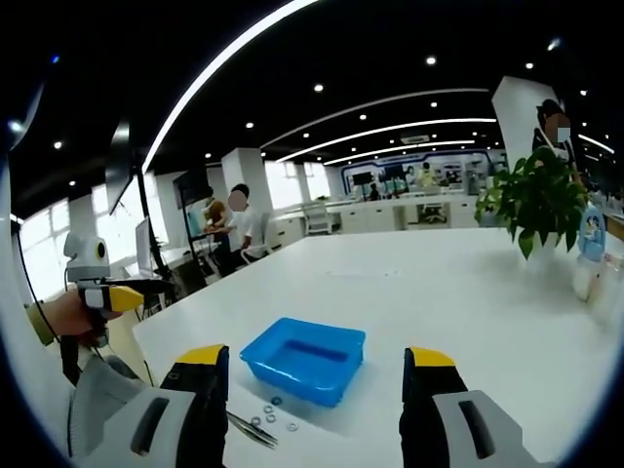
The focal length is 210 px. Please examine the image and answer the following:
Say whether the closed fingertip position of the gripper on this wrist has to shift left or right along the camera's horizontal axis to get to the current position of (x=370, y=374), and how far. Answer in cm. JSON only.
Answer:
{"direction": "right", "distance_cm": 7.9}

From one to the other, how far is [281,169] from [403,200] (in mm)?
3606

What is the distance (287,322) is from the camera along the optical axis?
36.3cm

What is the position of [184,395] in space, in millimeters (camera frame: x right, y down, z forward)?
(-67, 76, 70)

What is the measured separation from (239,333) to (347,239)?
2.674 ft

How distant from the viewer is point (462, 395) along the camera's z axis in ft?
0.203

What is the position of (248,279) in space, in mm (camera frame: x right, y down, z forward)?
(-264, 123, 779)

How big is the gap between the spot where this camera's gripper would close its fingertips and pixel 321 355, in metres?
0.228

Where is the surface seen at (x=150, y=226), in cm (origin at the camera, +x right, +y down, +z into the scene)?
(-75.4, -9.9, 72.1)

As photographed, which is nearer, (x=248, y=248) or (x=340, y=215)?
(x=248, y=248)

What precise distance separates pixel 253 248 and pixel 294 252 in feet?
4.277

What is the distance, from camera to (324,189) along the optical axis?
5337 millimetres

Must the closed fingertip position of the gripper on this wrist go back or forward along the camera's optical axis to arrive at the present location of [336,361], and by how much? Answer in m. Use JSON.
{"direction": "forward", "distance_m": 0.173}

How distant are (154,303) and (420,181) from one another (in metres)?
5.595

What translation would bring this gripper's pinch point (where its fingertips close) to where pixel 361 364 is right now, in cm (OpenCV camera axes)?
(6.9, 12.1, 15.8)

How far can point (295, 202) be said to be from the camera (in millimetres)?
5523

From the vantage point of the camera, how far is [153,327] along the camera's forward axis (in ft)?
1.558

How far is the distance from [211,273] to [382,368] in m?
2.418

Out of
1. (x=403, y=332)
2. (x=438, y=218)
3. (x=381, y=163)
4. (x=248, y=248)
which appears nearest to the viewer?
(x=403, y=332)

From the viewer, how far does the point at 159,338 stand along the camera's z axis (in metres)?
0.411

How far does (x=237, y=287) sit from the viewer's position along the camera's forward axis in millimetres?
718

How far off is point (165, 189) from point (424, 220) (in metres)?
5.772

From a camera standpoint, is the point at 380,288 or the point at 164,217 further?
the point at 164,217

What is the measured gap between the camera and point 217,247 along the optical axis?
2324 millimetres

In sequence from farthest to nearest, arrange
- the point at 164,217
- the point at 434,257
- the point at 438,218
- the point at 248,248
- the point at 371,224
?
the point at 438,218 > the point at 164,217 > the point at 371,224 > the point at 248,248 > the point at 434,257

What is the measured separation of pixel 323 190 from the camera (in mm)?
5331

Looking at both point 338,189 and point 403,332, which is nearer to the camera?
point 403,332
